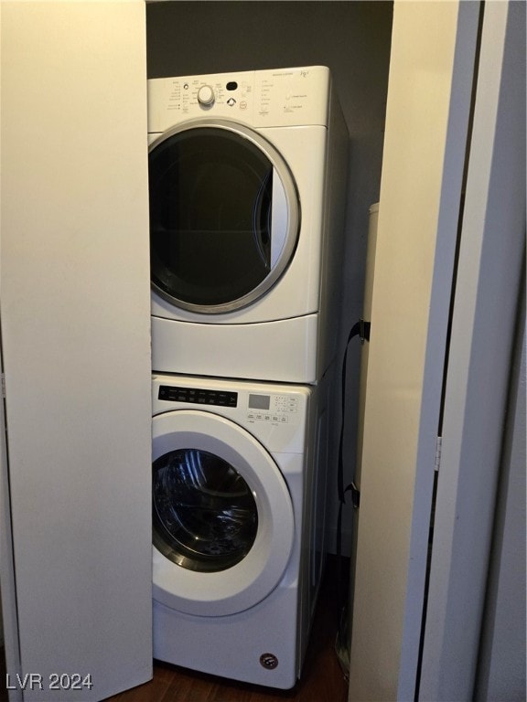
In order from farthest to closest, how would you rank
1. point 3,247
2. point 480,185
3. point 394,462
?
1. point 3,247
2. point 394,462
3. point 480,185

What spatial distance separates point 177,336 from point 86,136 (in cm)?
57

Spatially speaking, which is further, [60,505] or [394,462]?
[60,505]

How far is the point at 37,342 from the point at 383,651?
108 cm

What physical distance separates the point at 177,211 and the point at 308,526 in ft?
3.41

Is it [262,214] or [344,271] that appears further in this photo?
[344,271]

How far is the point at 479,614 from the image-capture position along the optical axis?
2.66ft

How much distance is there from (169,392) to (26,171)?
68 cm

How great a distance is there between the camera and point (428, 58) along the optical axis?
751 mm

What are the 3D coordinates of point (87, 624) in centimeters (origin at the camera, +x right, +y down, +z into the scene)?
(-51, 79, 128)

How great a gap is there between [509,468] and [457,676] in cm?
41

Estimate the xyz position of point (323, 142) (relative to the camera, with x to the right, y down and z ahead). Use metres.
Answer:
(0.16, -0.55, 1.17)

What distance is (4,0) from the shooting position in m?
1.05

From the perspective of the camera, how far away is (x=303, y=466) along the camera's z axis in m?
1.24

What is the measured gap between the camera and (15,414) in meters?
1.15

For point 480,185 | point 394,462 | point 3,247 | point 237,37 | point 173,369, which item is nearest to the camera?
point 480,185

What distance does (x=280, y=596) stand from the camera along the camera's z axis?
1.28 meters

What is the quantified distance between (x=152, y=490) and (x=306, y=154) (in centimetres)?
107

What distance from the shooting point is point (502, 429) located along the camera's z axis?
29.5 inches

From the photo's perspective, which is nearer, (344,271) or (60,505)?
(60,505)

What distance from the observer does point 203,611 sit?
4.33ft

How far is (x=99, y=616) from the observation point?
4.22 ft

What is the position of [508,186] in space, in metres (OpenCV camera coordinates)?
(0.36, -0.24, 0.66)
